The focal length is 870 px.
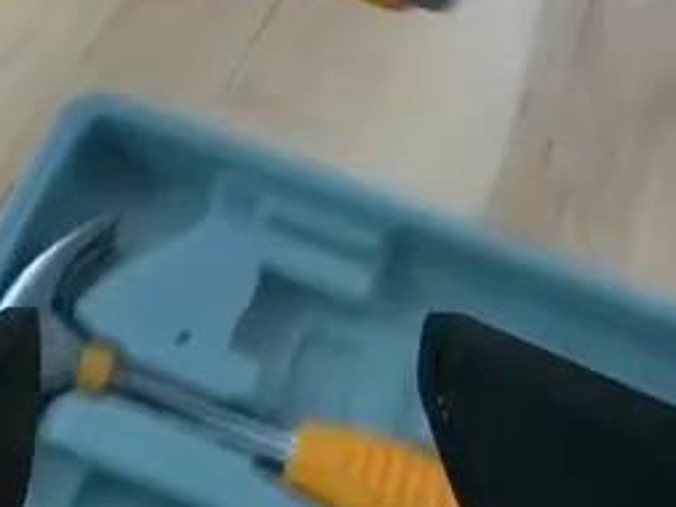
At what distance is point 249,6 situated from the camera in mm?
299

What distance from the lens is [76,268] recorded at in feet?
0.721

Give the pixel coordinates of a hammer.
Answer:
[217, 417]

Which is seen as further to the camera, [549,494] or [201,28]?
[201,28]

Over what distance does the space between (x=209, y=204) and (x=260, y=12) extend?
8.6 centimetres

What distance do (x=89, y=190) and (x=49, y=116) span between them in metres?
0.036

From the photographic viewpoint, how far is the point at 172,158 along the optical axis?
0.799 ft

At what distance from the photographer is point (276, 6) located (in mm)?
302

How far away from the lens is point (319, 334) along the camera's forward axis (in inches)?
9.54

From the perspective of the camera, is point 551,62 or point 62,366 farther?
point 551,62

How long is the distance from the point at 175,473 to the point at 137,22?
15.6cm

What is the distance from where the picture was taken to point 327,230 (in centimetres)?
24.4

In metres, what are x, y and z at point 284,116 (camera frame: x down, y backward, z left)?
(-0.045, -0.282, 0.018)

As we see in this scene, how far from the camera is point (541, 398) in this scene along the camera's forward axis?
0.087 metres

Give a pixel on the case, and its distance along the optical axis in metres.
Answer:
(185,284), 0.226 metres

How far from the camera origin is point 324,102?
0.945 ft

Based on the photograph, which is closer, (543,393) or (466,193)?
(543,393)

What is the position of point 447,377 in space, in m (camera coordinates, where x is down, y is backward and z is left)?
(0.014, -0.105, -0.012)

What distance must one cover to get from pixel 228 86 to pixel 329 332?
0.298 feet
